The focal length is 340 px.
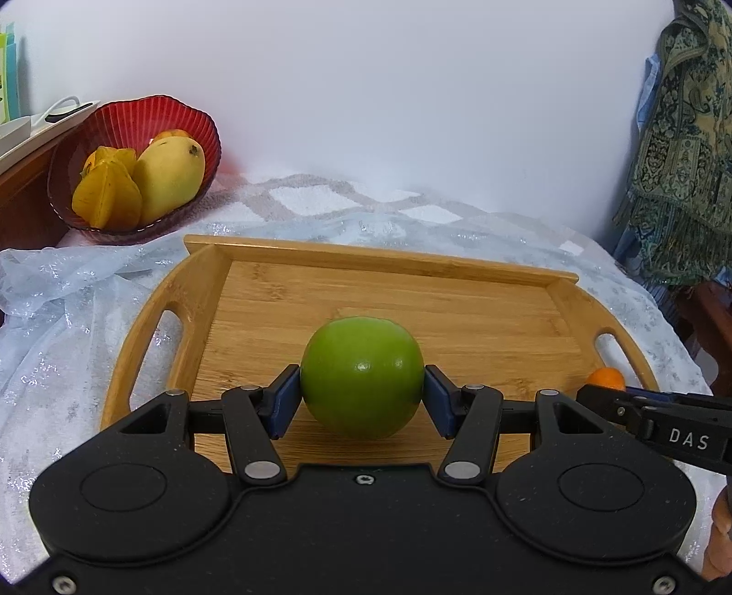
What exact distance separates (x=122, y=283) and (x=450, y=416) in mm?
256

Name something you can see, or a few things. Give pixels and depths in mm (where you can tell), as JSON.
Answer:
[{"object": "starfruit", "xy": [108, 197], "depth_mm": 238}, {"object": "patterned shawl", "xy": [682, 151]}, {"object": "green apple", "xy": [362, 375], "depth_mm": 124}, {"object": "mango", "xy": [169, 174], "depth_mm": 277}]

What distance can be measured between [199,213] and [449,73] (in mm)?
385

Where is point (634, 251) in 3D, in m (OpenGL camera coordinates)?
(0.524, 0.071, -0.507)

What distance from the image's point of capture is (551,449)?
61 mm

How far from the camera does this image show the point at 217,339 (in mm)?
207

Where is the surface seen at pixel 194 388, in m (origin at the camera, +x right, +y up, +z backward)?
(-0.100, -0.059, -0.177)

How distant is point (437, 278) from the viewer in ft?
0.963

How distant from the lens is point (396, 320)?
0.818ft

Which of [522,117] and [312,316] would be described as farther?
[522,117]

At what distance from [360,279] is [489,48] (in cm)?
39.8

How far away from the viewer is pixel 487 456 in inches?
2.53

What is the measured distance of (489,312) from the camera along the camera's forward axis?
272 millimetres

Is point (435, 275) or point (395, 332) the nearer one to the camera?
point (395, 332)

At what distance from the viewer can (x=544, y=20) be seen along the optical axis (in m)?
0.338

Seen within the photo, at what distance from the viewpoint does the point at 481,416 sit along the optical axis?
83mm

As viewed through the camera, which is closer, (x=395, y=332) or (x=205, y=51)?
(x=395, y=332)

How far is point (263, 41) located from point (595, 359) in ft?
1.734
